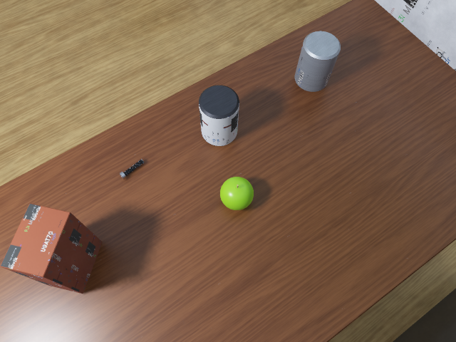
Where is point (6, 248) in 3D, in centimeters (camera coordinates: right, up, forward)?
(-39.8, -13.9, 69.9)

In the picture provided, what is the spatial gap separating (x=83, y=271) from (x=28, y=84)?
4.052 ft

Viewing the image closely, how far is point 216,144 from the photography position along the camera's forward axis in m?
0.78

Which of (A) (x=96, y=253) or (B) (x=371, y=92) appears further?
(B) (x=371, y=92)

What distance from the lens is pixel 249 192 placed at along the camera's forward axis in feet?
2.29

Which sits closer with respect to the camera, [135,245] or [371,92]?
[135,245]

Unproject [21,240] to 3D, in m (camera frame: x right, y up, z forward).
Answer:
(-0.285, -0.096, 0.539)

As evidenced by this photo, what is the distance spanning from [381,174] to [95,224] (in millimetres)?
558

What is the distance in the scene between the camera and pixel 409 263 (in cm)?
69.7

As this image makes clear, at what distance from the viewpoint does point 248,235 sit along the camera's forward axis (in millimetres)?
715

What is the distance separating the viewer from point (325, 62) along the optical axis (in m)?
0.76

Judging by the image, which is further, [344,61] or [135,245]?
[344,61]

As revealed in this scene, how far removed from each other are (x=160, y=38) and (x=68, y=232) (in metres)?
1.34

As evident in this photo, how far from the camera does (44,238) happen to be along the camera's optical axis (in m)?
0.54

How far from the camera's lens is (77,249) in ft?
1.99

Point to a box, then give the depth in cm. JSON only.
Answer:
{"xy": [53, 249], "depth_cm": 53.4}

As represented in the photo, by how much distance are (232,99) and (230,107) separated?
17mm

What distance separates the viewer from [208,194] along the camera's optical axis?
74.7 cm
